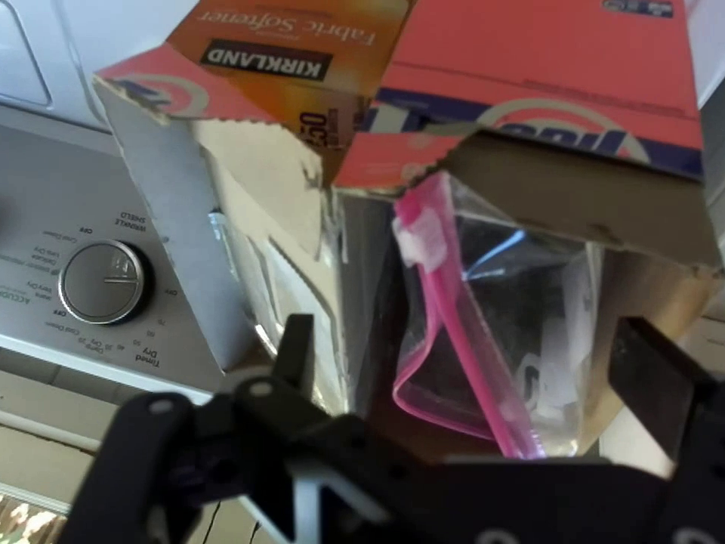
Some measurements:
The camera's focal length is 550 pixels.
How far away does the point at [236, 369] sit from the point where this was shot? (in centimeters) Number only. 35.5
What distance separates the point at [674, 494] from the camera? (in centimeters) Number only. 7.7
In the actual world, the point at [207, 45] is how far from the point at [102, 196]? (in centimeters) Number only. 26.5
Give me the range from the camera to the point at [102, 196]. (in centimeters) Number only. 46.3
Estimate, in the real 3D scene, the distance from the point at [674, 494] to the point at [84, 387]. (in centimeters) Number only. 74.1
